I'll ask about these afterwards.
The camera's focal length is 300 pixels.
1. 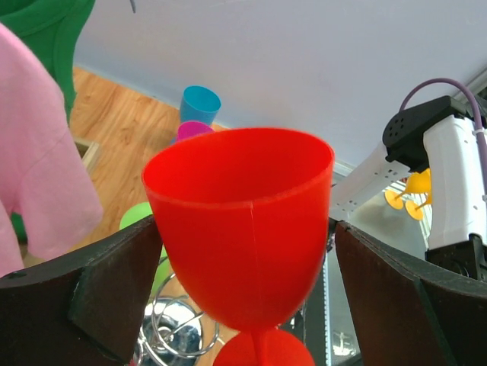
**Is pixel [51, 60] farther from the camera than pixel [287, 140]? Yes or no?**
yes

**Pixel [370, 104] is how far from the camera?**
32.4in

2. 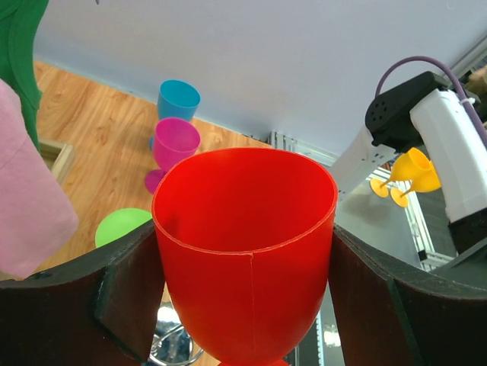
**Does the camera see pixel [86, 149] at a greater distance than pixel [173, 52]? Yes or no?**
no

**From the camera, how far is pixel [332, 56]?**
28.8in

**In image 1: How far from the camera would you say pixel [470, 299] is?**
2.2in

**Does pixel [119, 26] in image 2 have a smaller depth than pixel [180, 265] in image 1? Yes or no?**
no

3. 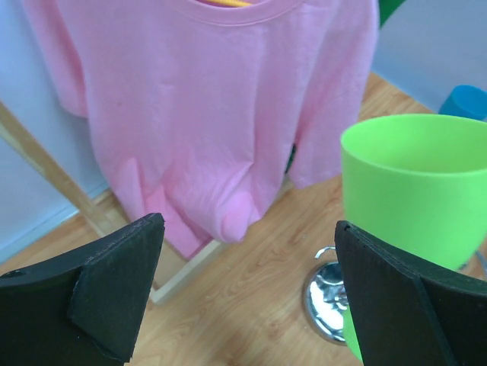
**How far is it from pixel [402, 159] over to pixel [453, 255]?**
2.6in

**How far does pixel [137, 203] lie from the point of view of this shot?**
22.3in

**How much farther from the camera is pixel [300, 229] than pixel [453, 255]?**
18.5in

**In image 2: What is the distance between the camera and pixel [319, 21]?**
26.3in

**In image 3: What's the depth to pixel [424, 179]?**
5.0in

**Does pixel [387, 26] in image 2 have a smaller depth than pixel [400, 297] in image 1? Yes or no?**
no

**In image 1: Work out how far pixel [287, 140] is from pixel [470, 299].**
4.4in

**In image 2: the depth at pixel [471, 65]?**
27.7in

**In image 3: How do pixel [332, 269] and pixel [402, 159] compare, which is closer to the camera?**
pixel [402, 159]

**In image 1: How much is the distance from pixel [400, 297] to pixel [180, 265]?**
3.2in

